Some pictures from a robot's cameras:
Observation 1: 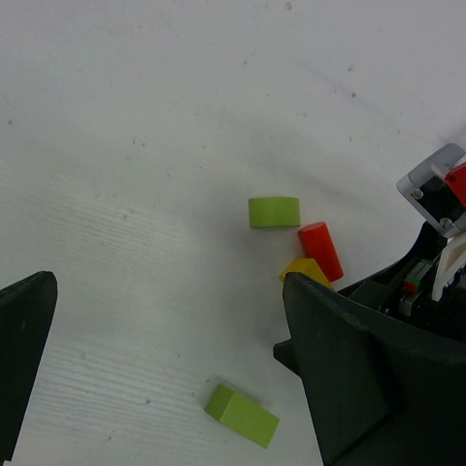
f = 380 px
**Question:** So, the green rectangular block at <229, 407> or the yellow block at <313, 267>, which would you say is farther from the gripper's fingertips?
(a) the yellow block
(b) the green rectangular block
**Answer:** a

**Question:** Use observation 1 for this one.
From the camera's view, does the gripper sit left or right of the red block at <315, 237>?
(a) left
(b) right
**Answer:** a

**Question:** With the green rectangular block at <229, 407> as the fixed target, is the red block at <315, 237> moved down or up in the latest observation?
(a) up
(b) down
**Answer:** b

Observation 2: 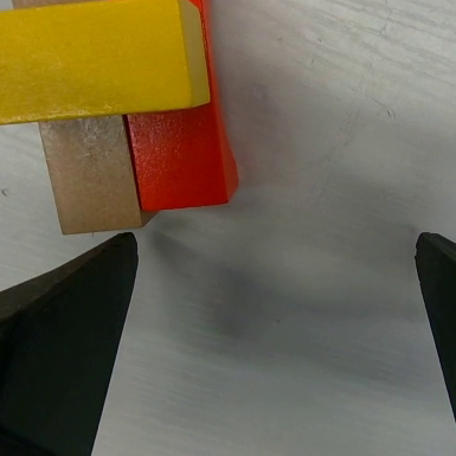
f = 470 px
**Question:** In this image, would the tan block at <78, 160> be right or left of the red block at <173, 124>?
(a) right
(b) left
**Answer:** b

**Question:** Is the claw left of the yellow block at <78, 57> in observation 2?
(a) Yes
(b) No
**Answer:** b

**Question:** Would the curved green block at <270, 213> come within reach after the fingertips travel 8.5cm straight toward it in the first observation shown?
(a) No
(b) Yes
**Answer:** a

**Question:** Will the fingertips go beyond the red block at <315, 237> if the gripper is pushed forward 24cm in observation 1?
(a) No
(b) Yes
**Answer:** b

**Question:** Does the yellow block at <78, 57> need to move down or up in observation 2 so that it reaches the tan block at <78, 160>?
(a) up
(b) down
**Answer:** b

